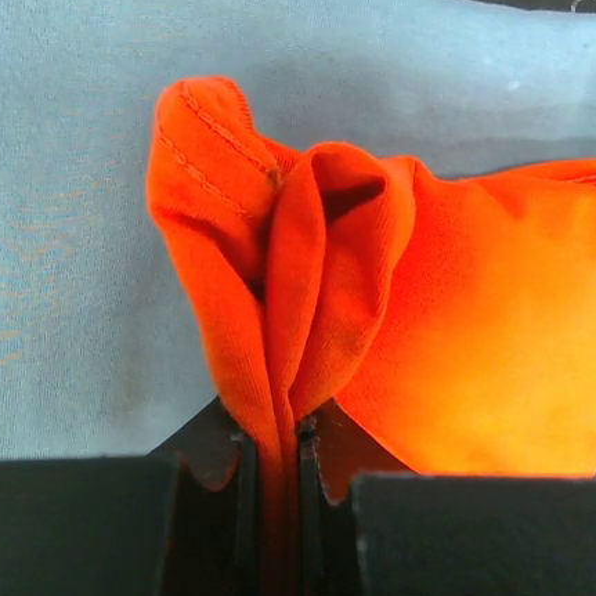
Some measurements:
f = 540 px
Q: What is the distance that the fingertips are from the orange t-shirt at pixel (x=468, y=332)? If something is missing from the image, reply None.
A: 6.5 centimetres
